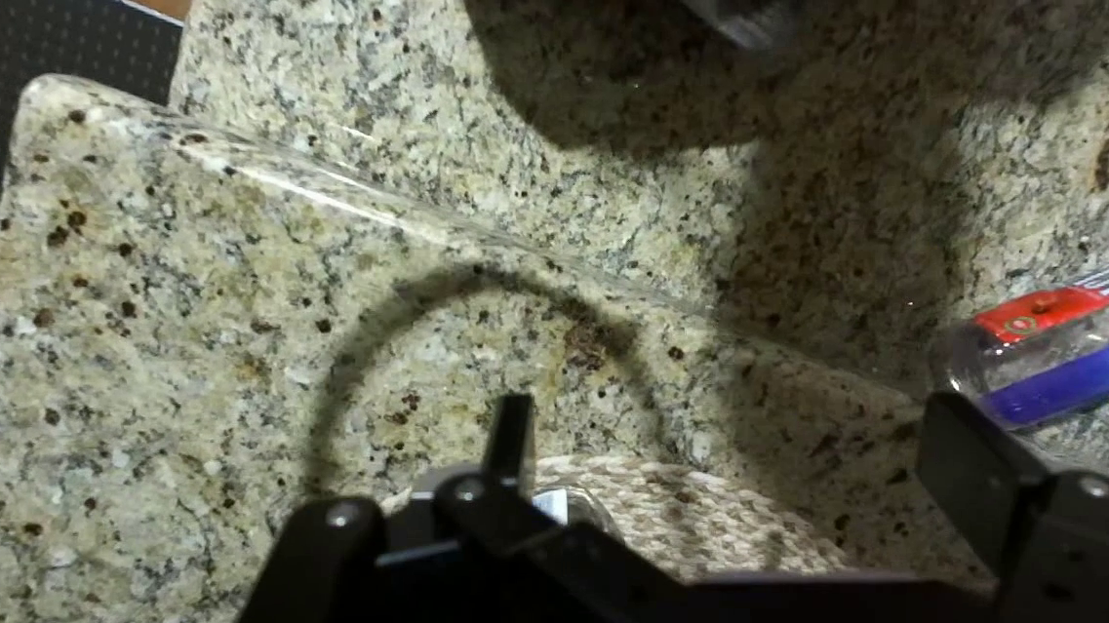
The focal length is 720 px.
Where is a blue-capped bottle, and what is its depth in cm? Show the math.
Pixel: (1086, 339)
Edge pixels: (1062, 283), (1104, 398)
Apparent size = sqrt((1104 - 1062)^2 + (398 - 283)^2) = 122 px
Real size ≈ 7.1 cm
Depth = focal length * real size / apparent size = 720 * 7.1 / 122 = 41.9 cm
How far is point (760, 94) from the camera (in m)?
0.40
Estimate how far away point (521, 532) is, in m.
0.10
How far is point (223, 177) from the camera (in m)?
0.28
